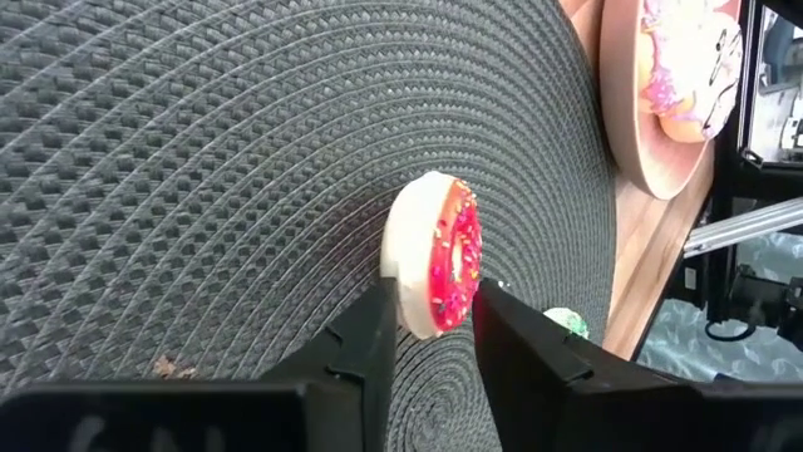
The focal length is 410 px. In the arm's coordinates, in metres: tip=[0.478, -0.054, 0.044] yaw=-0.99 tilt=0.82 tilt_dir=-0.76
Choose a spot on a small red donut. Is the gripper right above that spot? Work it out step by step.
Small red donut: at (437, 255)
Spot straight below the gripper: (441, 301)
Error right in the picture ≈ -0.003 m
Error up in the picture ≈ 0.014 m
Picture right, in the arm's axes = (cos(yaw), sin(yaw)) = (cos(-0.99), sin(-0.99)) = (0.549, -0.836)
Picture up, in the arm's axes = (-sin(yaw), cos(yaw)) = (0.836, 0.549)
Move = error right × picture right + error up × picture up = -0.003 × (0.549, -0.836) + 0.014 × (0.836, 0.549) = (0.010, 0.010) m
Target = tip + move = (0.478, -0.054) + (0.010, 0.010) = (0.488, -0.044) m
Length of the move = √(0.010² + 0.010²) = 0.014 m
Lined up (within 0.02 m)? 0.014 < 0.02, so yes
